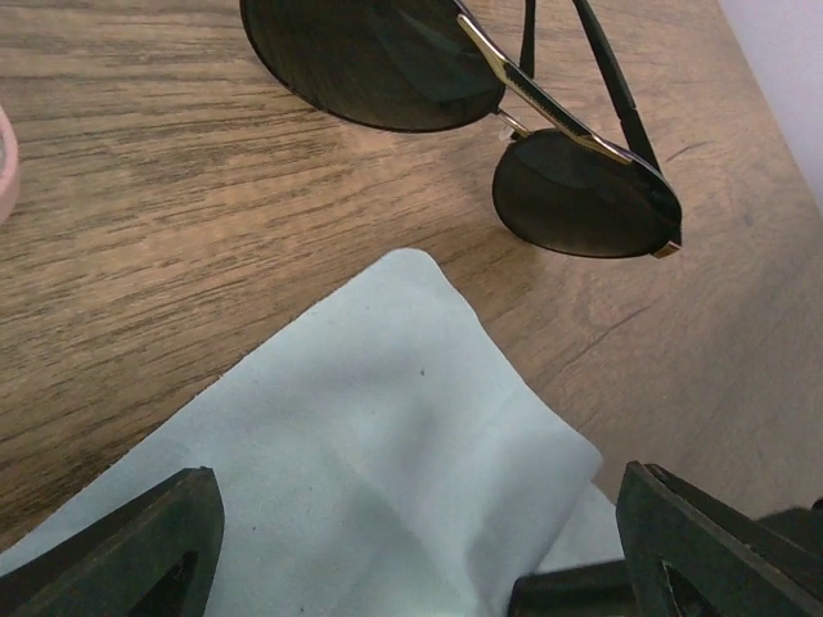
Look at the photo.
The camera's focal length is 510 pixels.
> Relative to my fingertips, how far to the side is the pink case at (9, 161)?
left: 0.068m
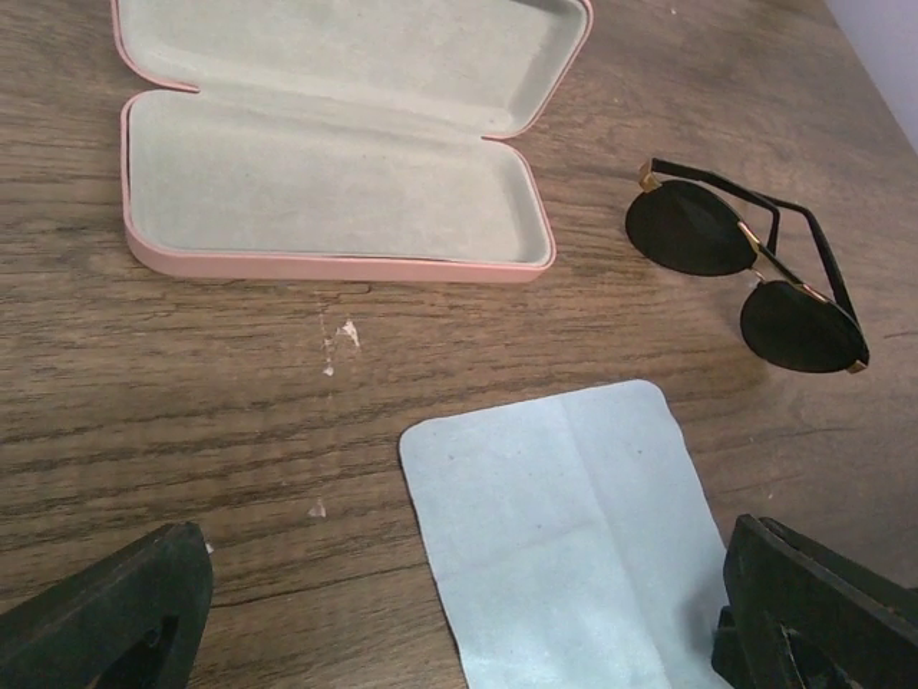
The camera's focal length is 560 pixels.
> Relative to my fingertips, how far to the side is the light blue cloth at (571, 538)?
right: 0.039m
